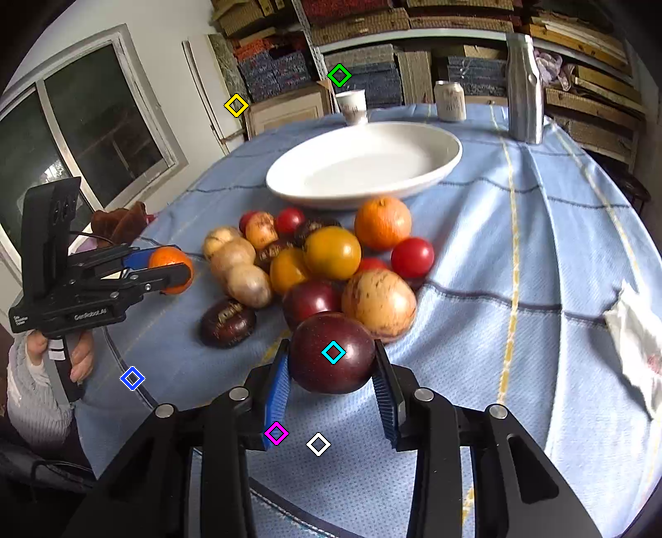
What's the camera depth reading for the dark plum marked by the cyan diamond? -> 0.10 m
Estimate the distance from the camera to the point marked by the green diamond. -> 1.09 m
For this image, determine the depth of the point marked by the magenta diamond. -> 0.07 m
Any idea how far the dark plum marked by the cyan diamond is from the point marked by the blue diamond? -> 0.20 m
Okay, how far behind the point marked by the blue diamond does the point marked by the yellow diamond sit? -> 1.19 m
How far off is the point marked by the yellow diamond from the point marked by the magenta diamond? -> 1.91 m
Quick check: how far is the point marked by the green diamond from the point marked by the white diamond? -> 1.59 m
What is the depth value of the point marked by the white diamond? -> 0.12 m
